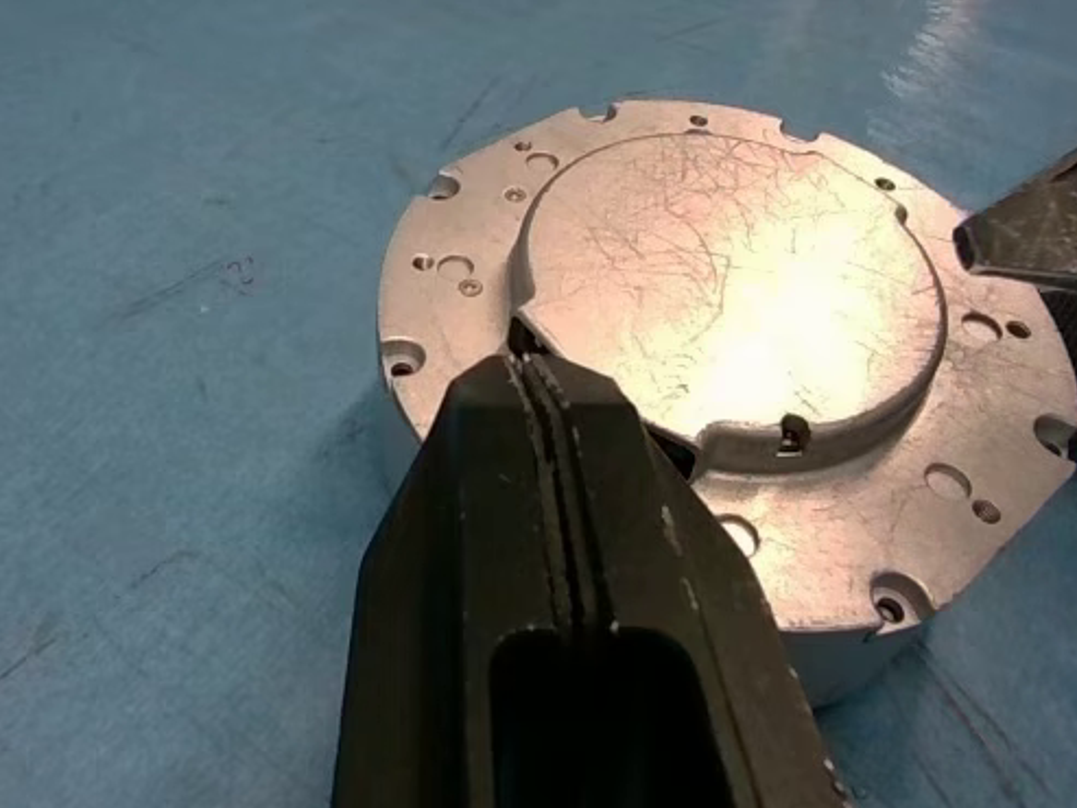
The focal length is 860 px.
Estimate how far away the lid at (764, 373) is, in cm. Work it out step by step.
True size ≈ 9.2 cm
Edge pixels: (453, 163), (1008, 538)
Size in pixels = √((1008 - 453)² + (538 - 163)²) = 670 px
Distance from the camera = focal length · true size / size in pixels = 860 · 9.2 / 670 = 11.8 cm
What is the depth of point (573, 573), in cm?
6.5
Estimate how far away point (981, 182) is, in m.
0.221
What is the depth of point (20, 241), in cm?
17.9
